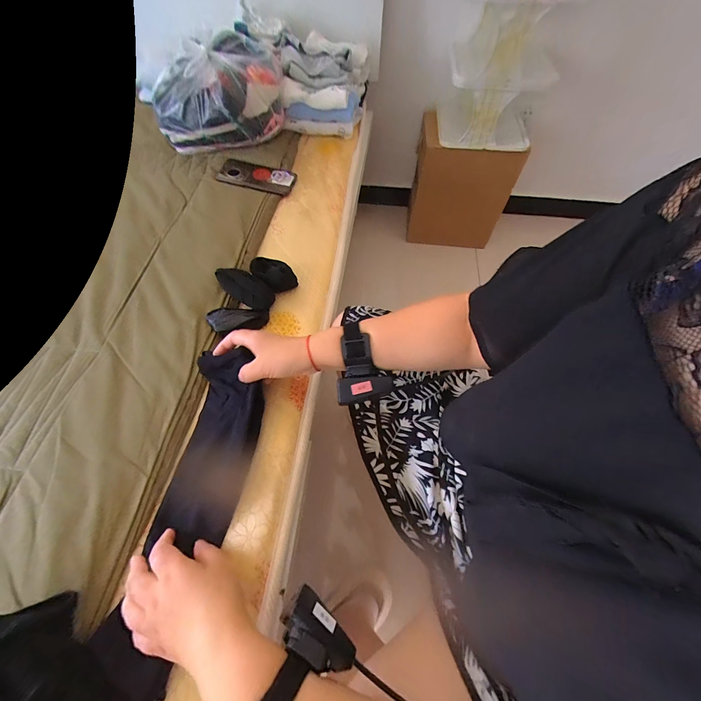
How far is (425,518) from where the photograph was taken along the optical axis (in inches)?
16.83

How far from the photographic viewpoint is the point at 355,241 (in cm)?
113.6

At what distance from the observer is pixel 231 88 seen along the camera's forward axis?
0.591m

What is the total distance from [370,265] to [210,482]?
97.1cm

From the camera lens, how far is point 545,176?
3.542 feet

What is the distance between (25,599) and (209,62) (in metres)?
0.859

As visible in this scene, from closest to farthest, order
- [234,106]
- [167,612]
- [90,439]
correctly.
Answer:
[167,612] < [90,439] < [234,106]

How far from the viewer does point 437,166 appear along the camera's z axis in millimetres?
1007

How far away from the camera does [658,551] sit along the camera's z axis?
14.0cm

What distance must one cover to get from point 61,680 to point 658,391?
0.512m

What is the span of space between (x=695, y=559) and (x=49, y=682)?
0.482 m

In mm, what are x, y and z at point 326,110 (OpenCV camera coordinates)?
(-53, -540, 699)

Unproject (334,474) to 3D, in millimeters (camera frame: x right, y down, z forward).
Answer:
(-65, 502, 1255)

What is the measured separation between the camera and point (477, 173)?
1027mm

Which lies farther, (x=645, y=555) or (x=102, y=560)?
(x=102, y=560)

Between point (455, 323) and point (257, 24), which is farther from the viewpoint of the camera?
point (257, 24)

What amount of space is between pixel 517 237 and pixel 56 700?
4.909 ft

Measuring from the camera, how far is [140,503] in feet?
1.249

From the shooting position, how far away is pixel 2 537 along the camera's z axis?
346 millimetres

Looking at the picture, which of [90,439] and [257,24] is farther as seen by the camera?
[257,24]

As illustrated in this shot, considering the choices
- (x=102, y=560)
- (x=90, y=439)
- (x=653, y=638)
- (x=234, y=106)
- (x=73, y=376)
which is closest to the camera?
(x=653, y=638)

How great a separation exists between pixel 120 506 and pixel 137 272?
14.75 inches

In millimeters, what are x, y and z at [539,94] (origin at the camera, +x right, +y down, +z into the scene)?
(448, -608, 738)
